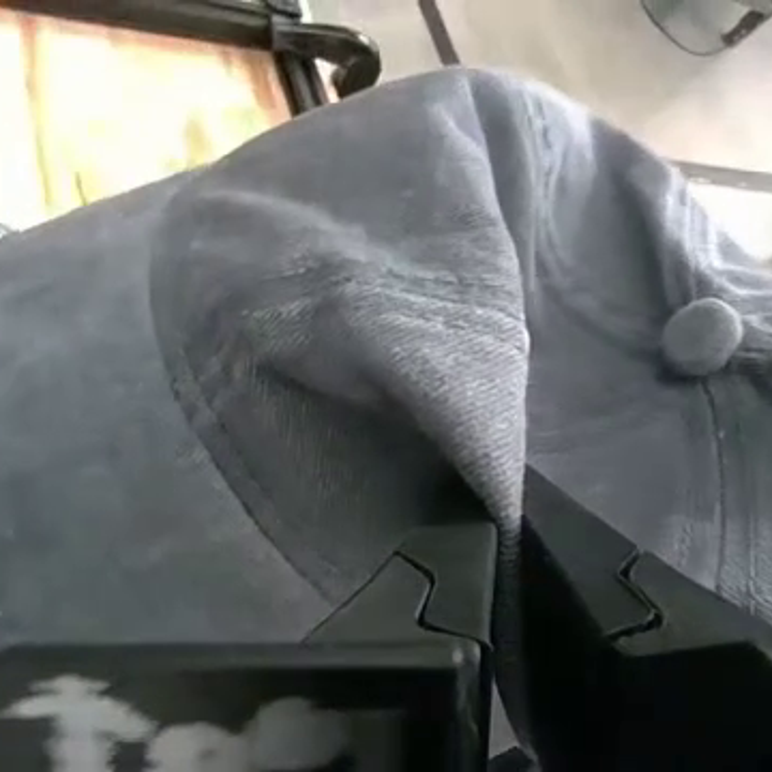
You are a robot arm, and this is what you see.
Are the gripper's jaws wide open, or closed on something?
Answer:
Closed on something
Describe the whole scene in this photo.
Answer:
A black gripper pinches a fold of grey, cap-like fabric with stitched seams and a round covered button. Behind it are a bright, orange-tinted area with a dark frame at the upper left and a pale, blurry background at the upper right. Part of some white lettering shows on a black surface at the lower left.
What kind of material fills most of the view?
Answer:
Grey fabric
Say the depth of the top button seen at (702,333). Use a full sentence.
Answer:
The camera depth at the top button seen at (702,333) is 5in.
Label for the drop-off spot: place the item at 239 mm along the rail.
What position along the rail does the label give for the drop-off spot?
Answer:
239 mm
